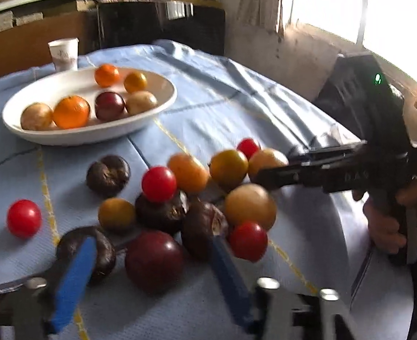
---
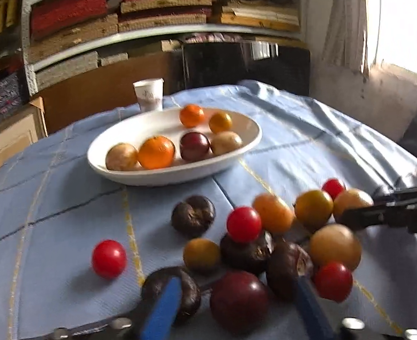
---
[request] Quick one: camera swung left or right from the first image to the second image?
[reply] left
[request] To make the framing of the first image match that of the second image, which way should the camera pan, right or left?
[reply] left
